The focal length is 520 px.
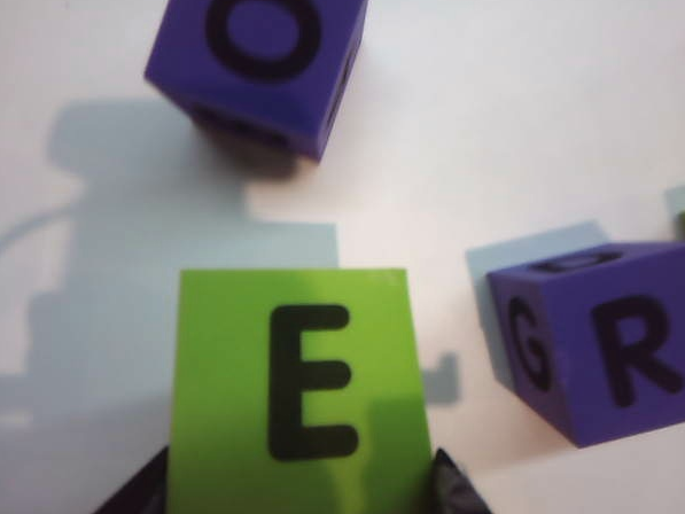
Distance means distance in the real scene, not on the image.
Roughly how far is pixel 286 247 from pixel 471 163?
0.08 meters

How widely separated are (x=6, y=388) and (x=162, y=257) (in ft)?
0.24

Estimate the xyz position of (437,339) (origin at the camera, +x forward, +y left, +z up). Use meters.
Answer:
(0.197, -0.036, -0.031)

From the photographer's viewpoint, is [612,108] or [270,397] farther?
[612,108]

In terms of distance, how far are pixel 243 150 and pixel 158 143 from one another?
0.102 ft

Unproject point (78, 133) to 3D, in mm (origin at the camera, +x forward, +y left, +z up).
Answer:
(195, 97, 45)

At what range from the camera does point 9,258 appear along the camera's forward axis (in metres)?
0.19

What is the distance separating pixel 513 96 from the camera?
19.7cm

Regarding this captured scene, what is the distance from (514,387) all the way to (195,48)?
16.0cm

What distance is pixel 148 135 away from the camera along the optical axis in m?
0.20

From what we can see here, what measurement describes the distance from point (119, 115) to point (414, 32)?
11.4 cm

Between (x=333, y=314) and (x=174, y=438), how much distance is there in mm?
38

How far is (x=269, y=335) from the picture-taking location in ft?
0.34

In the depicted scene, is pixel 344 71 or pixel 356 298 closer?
pixel 356 298

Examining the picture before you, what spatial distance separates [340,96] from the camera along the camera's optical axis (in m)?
0.18

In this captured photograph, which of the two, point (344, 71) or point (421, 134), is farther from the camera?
point (421, 134)

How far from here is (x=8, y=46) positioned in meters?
0.19

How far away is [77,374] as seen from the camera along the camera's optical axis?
0.20 m

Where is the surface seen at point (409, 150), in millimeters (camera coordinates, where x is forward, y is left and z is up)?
(197, -25, 40)

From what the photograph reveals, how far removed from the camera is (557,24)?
19.8 cm

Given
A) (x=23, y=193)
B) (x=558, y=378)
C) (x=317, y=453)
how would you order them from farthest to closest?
(x=23, y=193) → (x=558, y=378) → (x=317, y=453)

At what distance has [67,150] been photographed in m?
0.20

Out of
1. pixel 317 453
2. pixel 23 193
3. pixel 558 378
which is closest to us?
pixel 317 453
